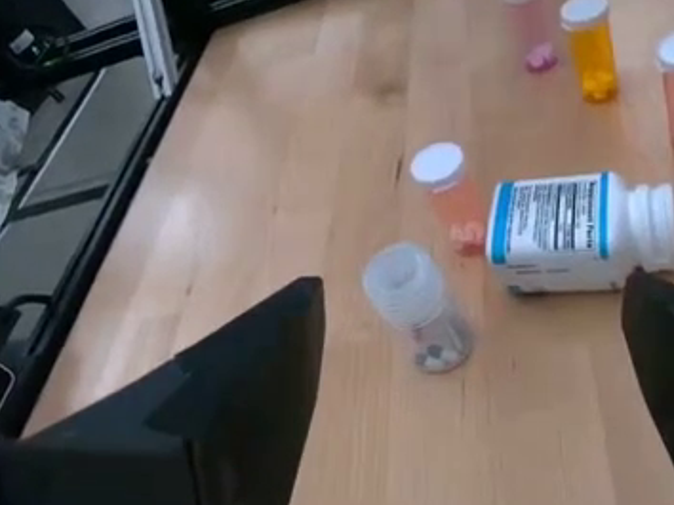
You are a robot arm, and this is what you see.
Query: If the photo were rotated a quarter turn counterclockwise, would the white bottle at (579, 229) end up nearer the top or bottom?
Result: top
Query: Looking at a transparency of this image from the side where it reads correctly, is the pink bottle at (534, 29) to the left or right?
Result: right
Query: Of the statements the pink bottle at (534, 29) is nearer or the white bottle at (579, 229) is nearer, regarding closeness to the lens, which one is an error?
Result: the pink bottle is nearer
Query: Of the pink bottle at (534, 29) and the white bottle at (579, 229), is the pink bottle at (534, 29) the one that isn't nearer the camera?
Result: yes
